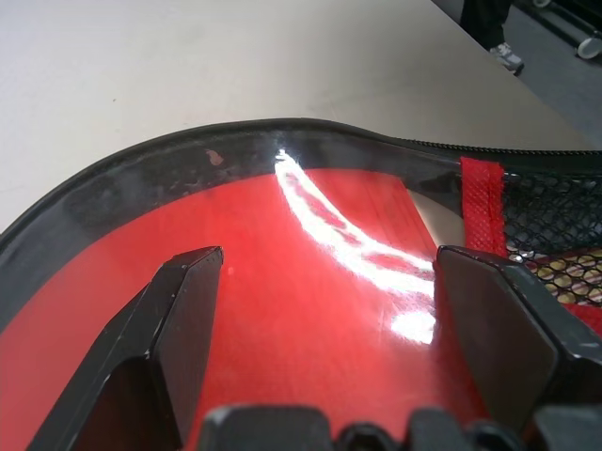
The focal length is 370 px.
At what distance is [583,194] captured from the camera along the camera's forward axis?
0.10 m

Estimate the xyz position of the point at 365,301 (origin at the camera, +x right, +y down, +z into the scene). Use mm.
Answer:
(19, 21, 104)

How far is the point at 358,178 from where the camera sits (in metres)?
0.12

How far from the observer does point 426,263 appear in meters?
0.11

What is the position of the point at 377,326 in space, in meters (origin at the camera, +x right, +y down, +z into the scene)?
(0.022, 0.027, 0.100)

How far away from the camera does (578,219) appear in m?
0.10

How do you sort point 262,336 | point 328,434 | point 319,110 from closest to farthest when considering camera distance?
point 328,434 → point 262,336 → point 319,110

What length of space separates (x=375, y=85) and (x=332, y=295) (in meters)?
0.10

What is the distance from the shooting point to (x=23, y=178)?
0.15m

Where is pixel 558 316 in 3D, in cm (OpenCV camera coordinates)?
(4.6, 1.6, 6.4)

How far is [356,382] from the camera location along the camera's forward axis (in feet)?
0.30

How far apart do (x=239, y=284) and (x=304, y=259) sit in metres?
0.02

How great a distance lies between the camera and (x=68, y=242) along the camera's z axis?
116 millimetres

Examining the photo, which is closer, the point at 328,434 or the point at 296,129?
the point at 328,434

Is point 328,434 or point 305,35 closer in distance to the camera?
point 328,434

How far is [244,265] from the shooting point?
112 millimetres

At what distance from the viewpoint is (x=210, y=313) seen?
92 mm

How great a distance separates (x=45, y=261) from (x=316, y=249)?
8.2 centimetres

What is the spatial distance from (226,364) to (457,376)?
0.06 meters

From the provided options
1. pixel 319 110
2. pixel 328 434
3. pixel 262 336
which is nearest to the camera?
pixel 328 434

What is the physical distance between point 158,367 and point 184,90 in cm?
14.6

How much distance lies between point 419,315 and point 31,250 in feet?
0.38
